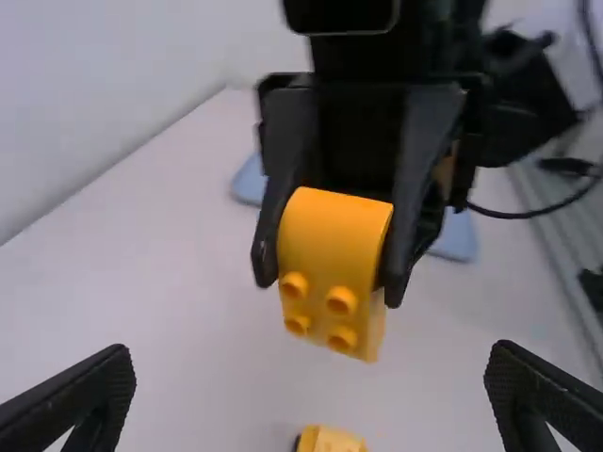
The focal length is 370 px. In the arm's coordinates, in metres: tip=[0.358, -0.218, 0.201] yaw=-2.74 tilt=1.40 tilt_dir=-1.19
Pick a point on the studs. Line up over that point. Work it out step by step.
Studs: at (341, 301)
Going straight down, the gripper lands: below the picture
Gap right in the picture ≈ 0.008 m
Gap up in the picture ≈ 0.015 m
Picture right, in the arm's axes = (cos(yaw), sin(yaw)) = (cos(-2.74), sin(-2.74)) = (-0.920, -0.391)
Picture up, in the arm's axes = (-sin(yaw), cos(yaw)) = (0.391, -0.920)
Move = gap right × picture right + gap up × picture up = 0.008 × (-0.920, -0.391) + 0.015 × (0.391, -0.920) = (-0.001, -0.017) m
Target = tip + move = (0.358, -0.218) + (-0.001, -0.017) = (0.357, -0.235) m
Distance to move = √((-0.001)² + (-0.017)²) = 0.017 m
Lined up already (within 0.02 m)? 0.017 < 0.02, so yes
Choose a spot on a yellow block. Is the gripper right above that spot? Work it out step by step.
Yellow block: at (329, 253)
Going straight down, the gripper lands: below the picture
Gap right in the picture ≈ 0.003 m
Gap up in the picture ≈ 0.023 m
Picture right, in the arm's axes = (cos(yaw), sin(yaw)) = (cos(-2.74), sin(-2.74)) = (-0.920, -0.391)
Picture up, in the arm's axes = (-sin(yaw), cos(yaw)) = (0.391, -0.920)
Move = gap right × picture right + gap up × picture up = 0.003 × (-0.920, -0.391) + 0.023 × (0.391, -0.920) = (0.006, -0.022) m
Target = tip + move = (0.358, -0.218) + (0.006, -0.022) = (0.364, -0.240) m
Distance to move = √(0.006² + (-0.022)²) = 0.023 m
Lined up (within 0.02 m)? 0.023 ≥ 0.02, so no
